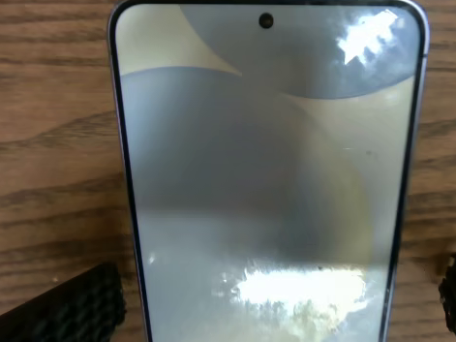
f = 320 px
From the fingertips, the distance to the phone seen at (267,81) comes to 0.058 metres.
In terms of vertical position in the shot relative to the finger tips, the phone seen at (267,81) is further up.
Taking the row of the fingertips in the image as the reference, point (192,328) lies below it.
